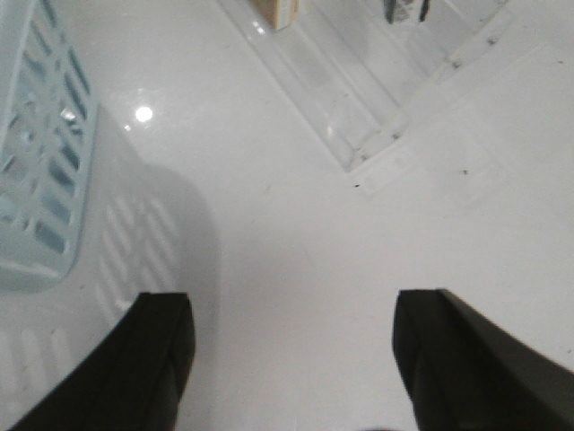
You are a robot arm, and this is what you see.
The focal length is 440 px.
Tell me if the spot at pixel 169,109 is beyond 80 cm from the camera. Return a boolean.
False
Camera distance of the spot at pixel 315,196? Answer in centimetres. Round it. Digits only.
35
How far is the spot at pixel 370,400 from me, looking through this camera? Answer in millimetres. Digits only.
300
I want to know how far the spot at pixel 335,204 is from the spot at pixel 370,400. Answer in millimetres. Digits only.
141
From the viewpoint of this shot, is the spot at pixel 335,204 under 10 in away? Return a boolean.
False
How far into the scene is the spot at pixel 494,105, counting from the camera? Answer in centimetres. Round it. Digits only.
38
